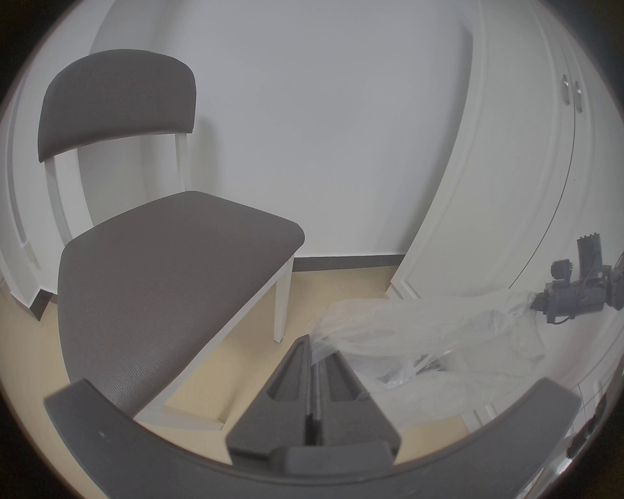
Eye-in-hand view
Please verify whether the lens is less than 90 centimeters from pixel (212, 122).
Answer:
Yes.
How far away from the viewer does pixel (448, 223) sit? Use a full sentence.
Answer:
The z-distance from the camera to pixel (448, 223) is 49.0 centimeters.
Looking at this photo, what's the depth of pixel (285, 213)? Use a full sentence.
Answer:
The camera sees pixel (285, 213) at a depth of 66.1 centimeters.
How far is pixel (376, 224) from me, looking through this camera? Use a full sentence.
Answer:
Pixel (376, 224) has a depth from the camera of 82.4 centimeters.
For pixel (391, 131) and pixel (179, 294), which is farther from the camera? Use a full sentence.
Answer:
Given pixel (391, 131) and pixel (179, 294), the farther one from the lens is pixel (391, 131).
